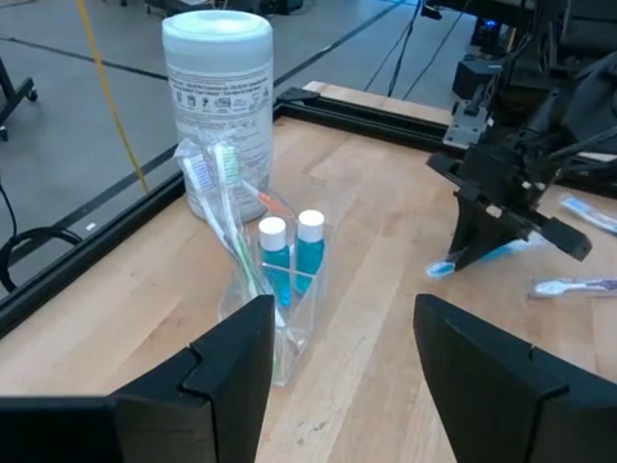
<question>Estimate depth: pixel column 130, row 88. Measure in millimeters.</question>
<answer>Approx. 2913 mm</answer>
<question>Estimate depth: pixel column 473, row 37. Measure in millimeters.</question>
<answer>Approx. 3814 mm</answer>
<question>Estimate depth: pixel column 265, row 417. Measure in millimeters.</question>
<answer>Approx. 321 mm</answer>
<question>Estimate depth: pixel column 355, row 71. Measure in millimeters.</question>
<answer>Approx. 3329 mm</answer>
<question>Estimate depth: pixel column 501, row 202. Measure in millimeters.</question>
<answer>Approx. 394 mm</answer>
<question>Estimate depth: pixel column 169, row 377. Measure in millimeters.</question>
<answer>Approx. 63 mm</answer>
